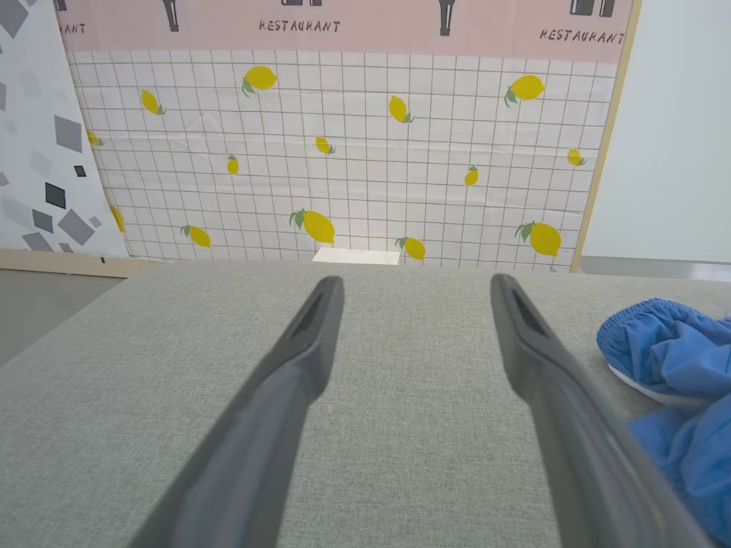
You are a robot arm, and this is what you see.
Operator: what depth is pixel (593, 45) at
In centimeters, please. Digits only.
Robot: 68.7
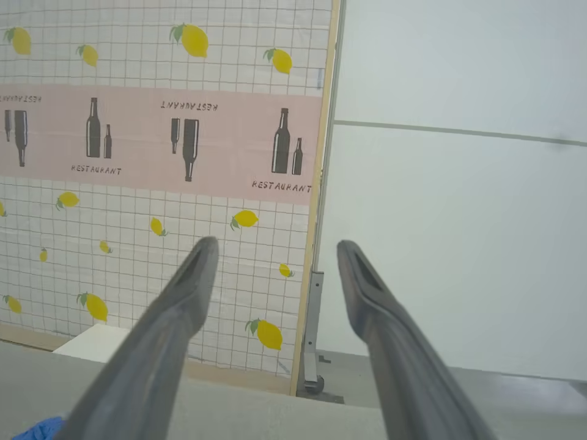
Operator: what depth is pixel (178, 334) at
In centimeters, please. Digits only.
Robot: 7.9
